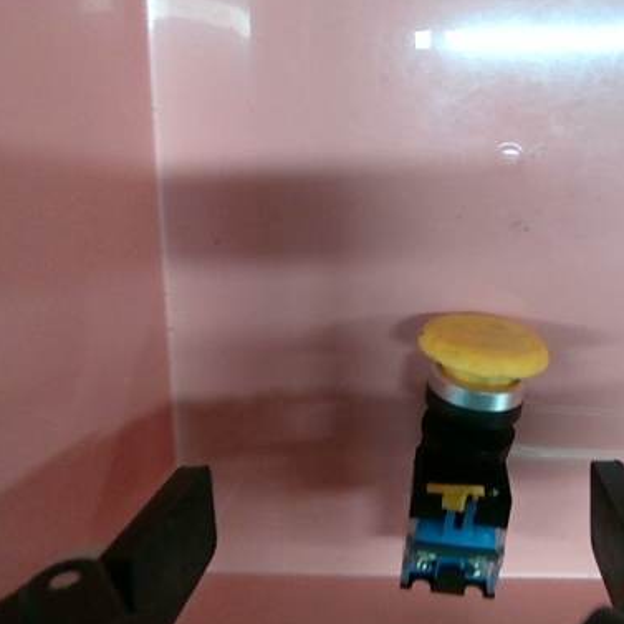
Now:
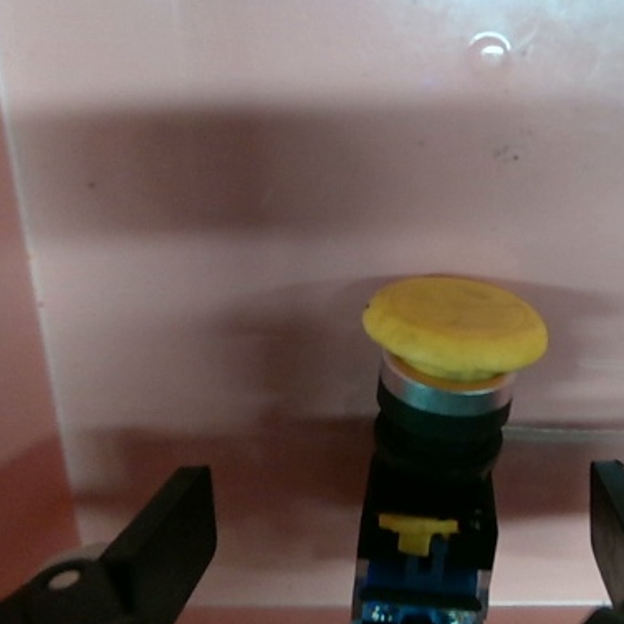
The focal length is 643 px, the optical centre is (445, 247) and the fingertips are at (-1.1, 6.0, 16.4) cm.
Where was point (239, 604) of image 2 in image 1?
[298, 571]
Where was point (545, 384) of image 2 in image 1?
[546, 395]
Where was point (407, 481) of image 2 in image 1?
[446, 462]
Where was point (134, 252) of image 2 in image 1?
[243, 285]
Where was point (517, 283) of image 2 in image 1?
[526, 320]
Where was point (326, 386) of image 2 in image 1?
[384, 394]
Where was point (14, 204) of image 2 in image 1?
[157, 245]
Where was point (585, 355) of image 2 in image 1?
[576, 373]
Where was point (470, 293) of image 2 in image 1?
[494, 326]
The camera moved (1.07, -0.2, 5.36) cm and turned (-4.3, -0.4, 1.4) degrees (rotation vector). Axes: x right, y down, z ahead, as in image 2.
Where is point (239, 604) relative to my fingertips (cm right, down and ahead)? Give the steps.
Match in image 1: (298, 571)
Lens distortion: small
Without the rotation = (298, 571) rotated by (4.3, 0.4, -1.4) degrees = (315, 515)
Parallax in y = 515 - 604 = -89 px
Pixels from centre = 515 - 247 = 268 px
Depth = (focal length * move down - pixels from centre * move ahead) / parallax = (643 * (-0.2) - 268 * 5.36) / (-89) = (-128.6 - 1436.48) / (-89) = -1565.08 / (-89) = 17.6 cm
Right of the camera = (x - centre x) * depth / focal length = (239 - 445) * 17.6 / 643 = -5.6 cm
Down from the camera = (y - centre y) * depth / focal length = (604 - 247) * 17.6 / 643 = 9.8 cm
Offset = (right, down, depth) - fingertips = (-5.6, 9.8, 17.6) - (-1.1, 6.0, 16.4) = (-4.5, 3.8, 1.2) cm
Is that point where the fingertips would close? no
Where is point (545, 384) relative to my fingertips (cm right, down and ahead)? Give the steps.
Match in image 1: (546, 395)
Lens distortion: small
Without the rotation = (546, 395) rotated by (4.3, 0.4, -1.4) degrees = (552, 343)
Parallax in y = 343 - 384 = -41 px
Pixels from centre = 343 - 247 = 96 px
Depth = (focal length * move down - pixels from centre * move ahead) / parallax = (643 * (-0.2) - 96 * 5.36) / (-41) = (-128.6 - 514.56) / (-41) = -643.16 / (-41) = 15.7 cm
Right of the camera = (x - centre x) * depth / focal length = (545 - 445) * 15.7 / 643 = 2.4 cm
Down from the camera = (y - centre y) * depth / focal length = (384 - 247) * 15.7 / 643 = 3.3 cm
Offset = (right, down, depth) - fingertips = (2.4, 3.3, 15.7) - (-1.1, 6.0, 16.4) = (3.5, -2.7, -0.7) cm
Is that point where the fingertips would close? no
